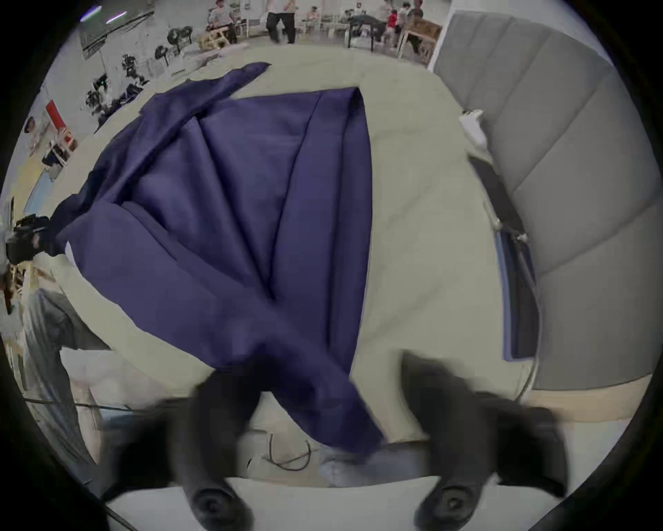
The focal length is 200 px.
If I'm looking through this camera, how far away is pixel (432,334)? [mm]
149 mm
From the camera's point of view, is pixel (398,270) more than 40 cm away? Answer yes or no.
No
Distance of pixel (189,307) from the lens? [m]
0.11 m
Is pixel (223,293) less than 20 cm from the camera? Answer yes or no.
Yes
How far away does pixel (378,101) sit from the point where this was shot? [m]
0.27 m
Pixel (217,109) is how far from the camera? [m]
0.21 m
